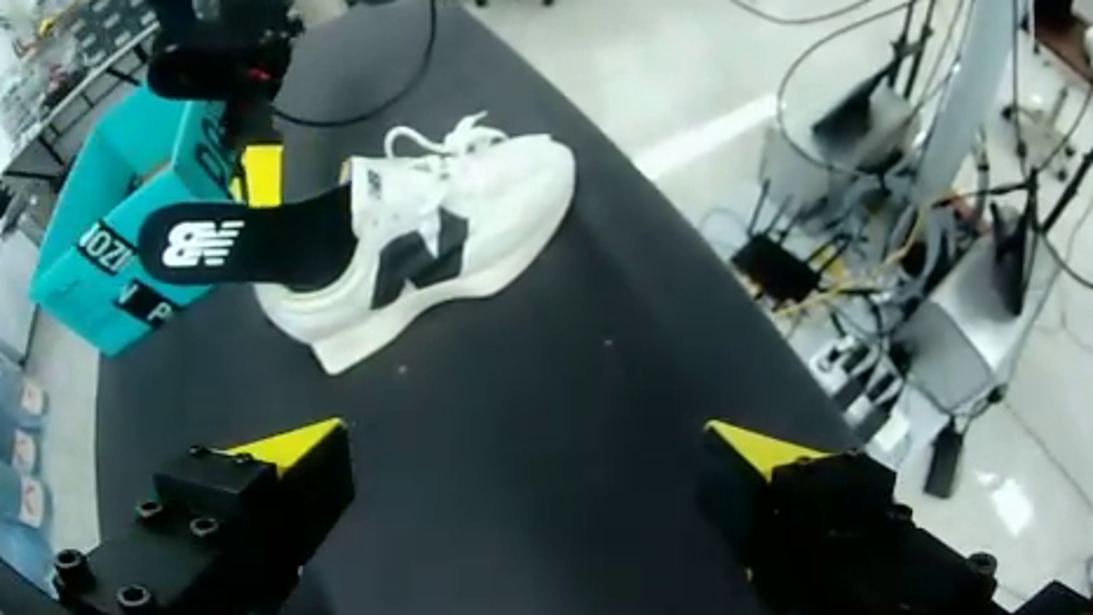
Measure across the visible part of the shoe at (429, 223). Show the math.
True span: about 24.6 cm
Edges: (308, 344), (514, 139)
Apparent span = sqrt((514 - 308)^2 + (344 - 139)^2) = 291 px
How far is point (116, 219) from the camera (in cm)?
36.8
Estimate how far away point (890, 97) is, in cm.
98.2
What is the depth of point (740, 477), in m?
0.084
